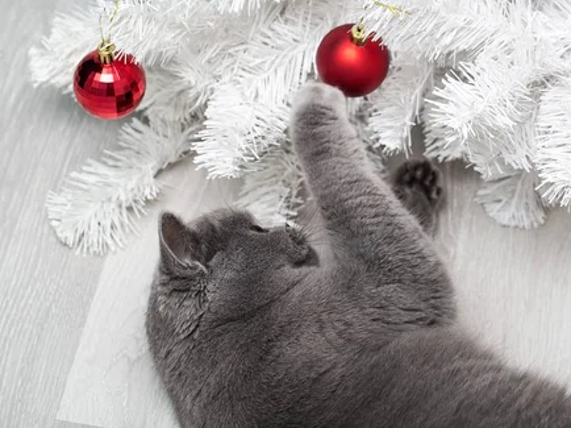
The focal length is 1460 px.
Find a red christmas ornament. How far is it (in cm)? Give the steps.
Pixel: (108, 83)
Endpoints: (83, 58), (134, 108)
Span in pixels = sqrt((134 - 83)^2 + (108 - 58)^2) = 71 px
Actual span ≈ 5.6 cm
Depth = focal length * actual span / span in pixels = 1460 * 5.6 / 71 = 115.2 cm
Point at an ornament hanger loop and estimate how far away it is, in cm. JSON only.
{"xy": [113, 13], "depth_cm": 114.6}
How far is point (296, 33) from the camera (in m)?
1.183
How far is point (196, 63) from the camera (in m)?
1.195
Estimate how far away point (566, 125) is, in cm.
111.4
